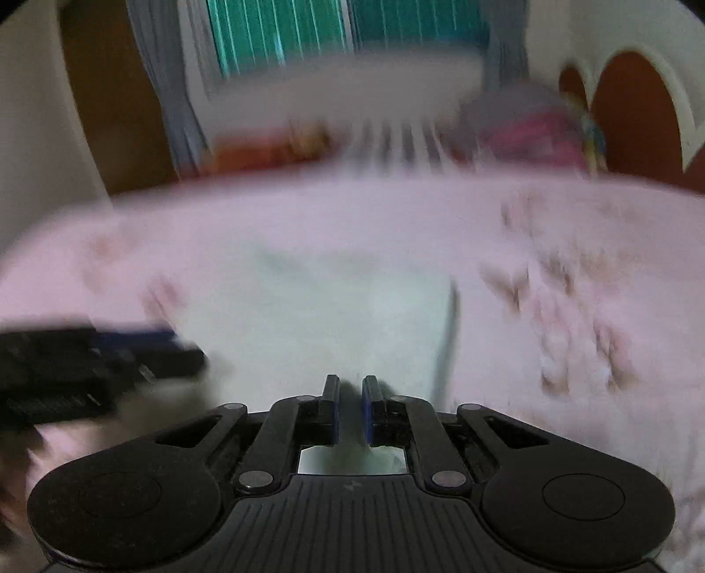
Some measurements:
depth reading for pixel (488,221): 12.3 inches
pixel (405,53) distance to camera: 51.0 inches
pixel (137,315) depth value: 10.9 inches
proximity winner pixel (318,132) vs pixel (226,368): pixel (226,368)
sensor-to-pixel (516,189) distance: 14.0 inches
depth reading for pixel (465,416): 3.3 inches
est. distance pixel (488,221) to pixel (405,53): 61.0 inches
